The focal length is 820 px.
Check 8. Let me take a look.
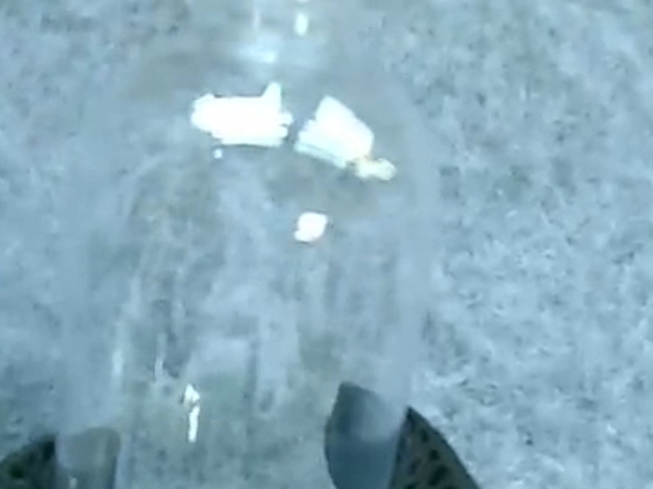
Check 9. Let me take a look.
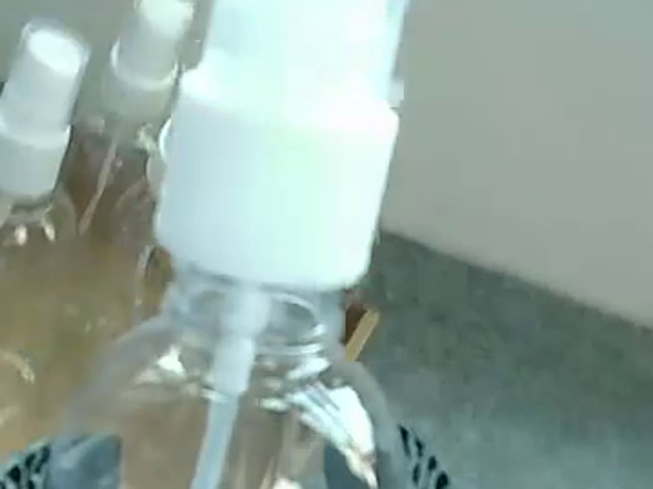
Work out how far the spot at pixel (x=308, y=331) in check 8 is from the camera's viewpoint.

13.9 cm

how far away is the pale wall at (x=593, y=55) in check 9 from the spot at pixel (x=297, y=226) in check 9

32.5 cm

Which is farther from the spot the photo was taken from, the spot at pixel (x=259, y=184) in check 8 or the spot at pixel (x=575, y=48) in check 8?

the spot at pixel (x=575, y=48) in check 8

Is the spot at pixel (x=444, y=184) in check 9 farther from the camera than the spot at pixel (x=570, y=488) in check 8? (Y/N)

Y

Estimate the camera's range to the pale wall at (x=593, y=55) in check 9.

37.7 cm

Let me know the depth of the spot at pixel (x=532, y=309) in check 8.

15.3 cm

